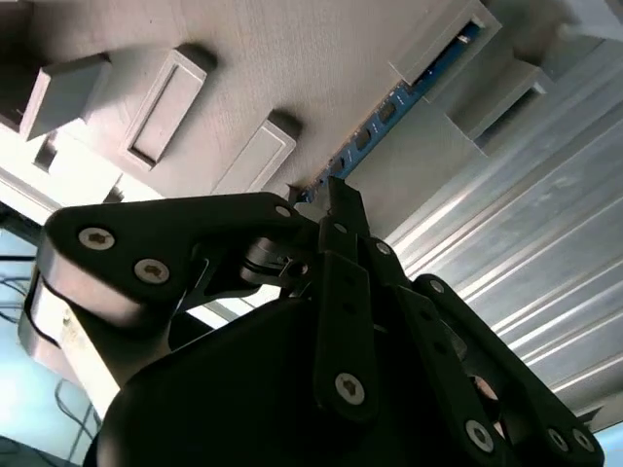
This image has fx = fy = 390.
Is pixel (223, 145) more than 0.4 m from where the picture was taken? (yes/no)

no

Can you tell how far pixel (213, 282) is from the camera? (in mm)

108

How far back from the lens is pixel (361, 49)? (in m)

0.163

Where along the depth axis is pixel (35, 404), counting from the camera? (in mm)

1590

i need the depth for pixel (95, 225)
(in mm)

80

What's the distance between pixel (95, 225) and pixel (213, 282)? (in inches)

1.4

